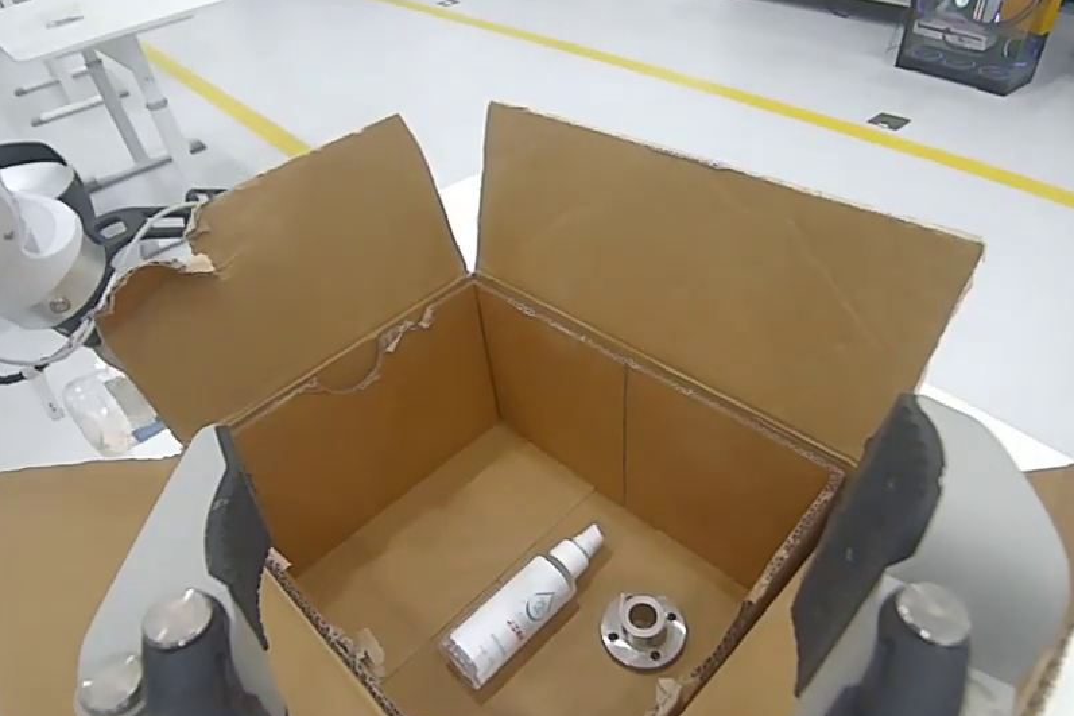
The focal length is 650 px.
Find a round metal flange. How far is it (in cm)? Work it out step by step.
Position in the image: (642, 629)
Edges: (600, 632), (686, 632)
Size in the image = 686 − 600 = 86 px
Actual size ≈ 5.8 cm
Distance from the camera = focal length × actual size ÷ size in the image = 650 × 5.8 ÷ 86 = 43.8 cm
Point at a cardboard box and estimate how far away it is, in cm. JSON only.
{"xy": [671, 352], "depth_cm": 39.3}
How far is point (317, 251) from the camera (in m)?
0.41
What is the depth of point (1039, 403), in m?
1.34
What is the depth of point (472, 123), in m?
2.51
